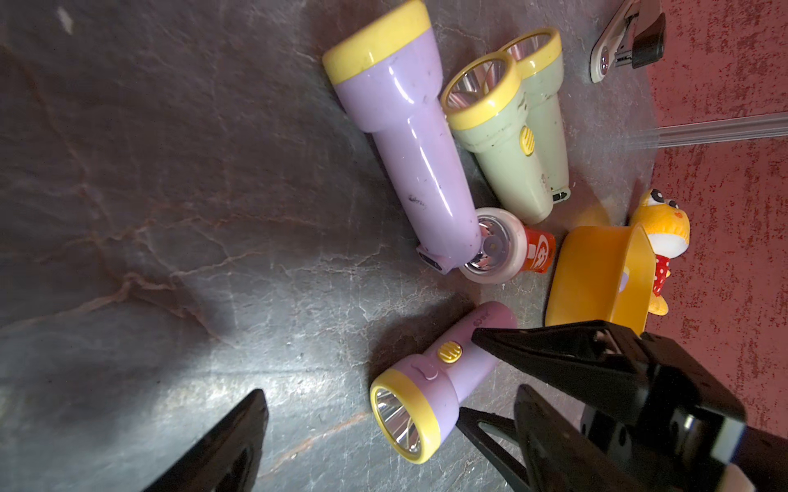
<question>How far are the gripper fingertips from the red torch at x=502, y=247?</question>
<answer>roughly 11.4 centimeters</answer>
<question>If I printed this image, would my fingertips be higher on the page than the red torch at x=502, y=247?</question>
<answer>no</answer>
